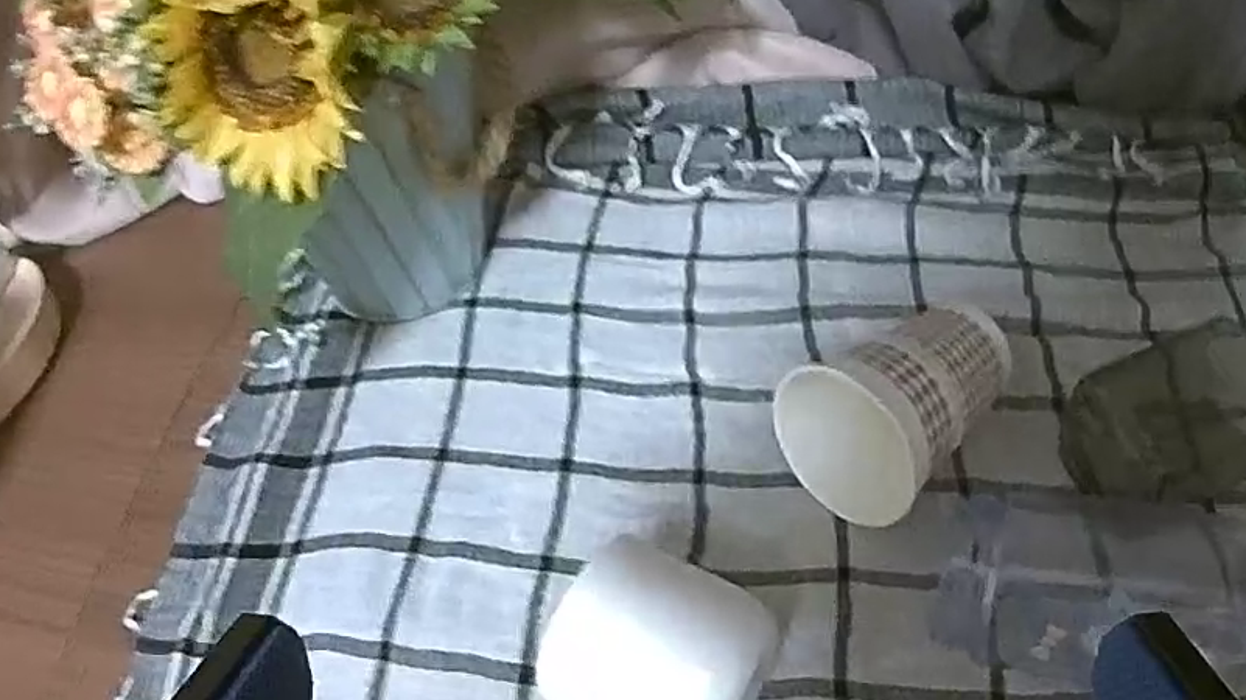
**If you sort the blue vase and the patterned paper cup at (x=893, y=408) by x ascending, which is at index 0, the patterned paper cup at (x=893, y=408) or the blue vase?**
the blue vase

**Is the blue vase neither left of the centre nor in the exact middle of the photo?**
no

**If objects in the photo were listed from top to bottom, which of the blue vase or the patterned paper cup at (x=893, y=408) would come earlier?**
the blue vase

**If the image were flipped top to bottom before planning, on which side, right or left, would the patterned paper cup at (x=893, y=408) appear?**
right

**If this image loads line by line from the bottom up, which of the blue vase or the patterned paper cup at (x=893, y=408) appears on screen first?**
the patterned paper cup

